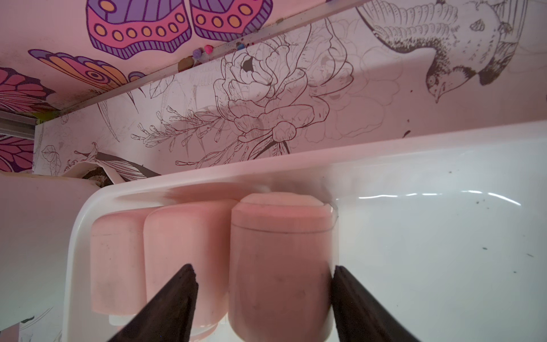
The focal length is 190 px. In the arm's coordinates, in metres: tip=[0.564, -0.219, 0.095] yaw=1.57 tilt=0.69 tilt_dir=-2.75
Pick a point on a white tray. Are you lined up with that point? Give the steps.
White tray: at (443, 250)
Going straight down, the gripper lands at: (264, 275)
Gap right in the picture ≈ 0.103 m
Gap up in the picture ≈ 0.003 m
Picture right, in the arm's axes = (cos(yaw), sin(yaw)) = (cos(1.57), sin(1.57)) = (0.001, 1.000)
Picture up, in the arm's axes = (-sin(yaw), cos(yaw)) = (-1.000, 0.001)
Move = gap right × picture right + gap up × picture up = 0.103 × (0.001, 1.000) + 0.003 × (-1.000, 0.001) = (-0.003, 0.103) m
New position = tip + move = (0.564, -0.219) + (-0.003, 0.103) = (0.561, -0.116) m
Distance to move = √((-0.003)² + 0.103²) = 0.103 m
Lined up (within 0.02 m)? 0.103 ≥ 0.02, so no
